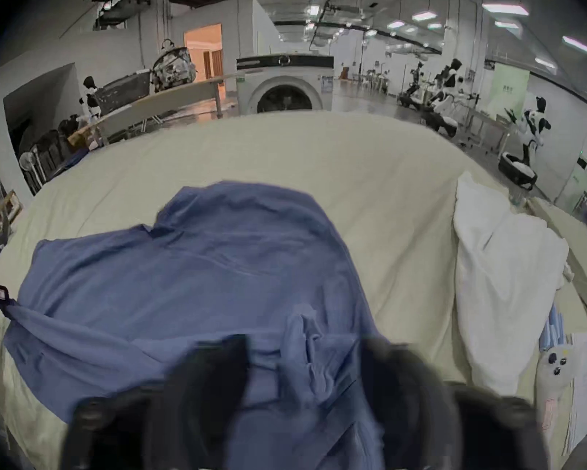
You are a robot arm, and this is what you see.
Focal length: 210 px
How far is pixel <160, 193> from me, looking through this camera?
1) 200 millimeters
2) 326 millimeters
2) 326 millimeters
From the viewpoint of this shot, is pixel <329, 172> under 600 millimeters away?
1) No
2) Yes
2) Yes
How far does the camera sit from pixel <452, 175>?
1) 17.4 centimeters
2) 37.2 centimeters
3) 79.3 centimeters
2) 37.2 centimeters
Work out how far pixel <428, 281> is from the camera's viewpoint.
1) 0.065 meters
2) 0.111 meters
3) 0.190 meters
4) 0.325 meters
3) 0.190 meters
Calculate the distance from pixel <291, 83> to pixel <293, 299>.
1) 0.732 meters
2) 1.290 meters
2) 1.290 meters
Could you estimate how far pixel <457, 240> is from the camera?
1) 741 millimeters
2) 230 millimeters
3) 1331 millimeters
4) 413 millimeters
2) 230 millimeters
